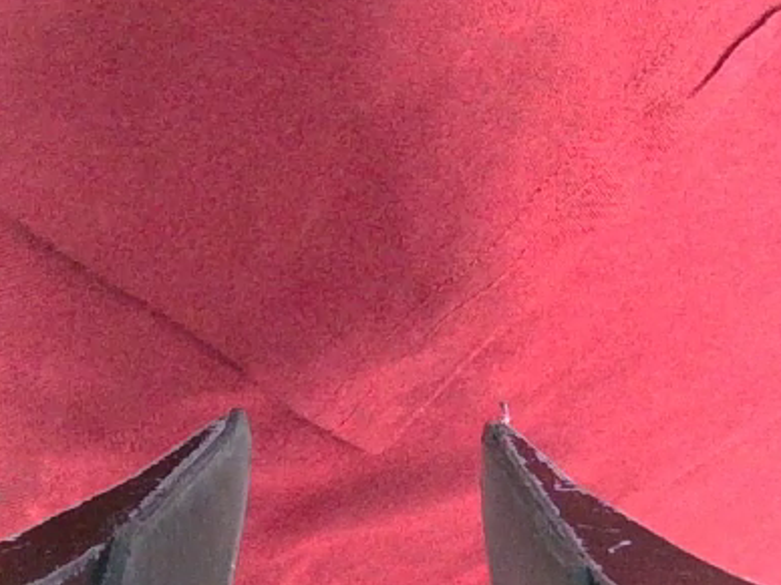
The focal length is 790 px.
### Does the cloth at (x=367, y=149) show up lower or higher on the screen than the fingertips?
higher

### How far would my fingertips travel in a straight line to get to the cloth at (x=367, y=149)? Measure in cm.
5.5 centimetres

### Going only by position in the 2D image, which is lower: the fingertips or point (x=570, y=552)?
point (x=570, y=552)

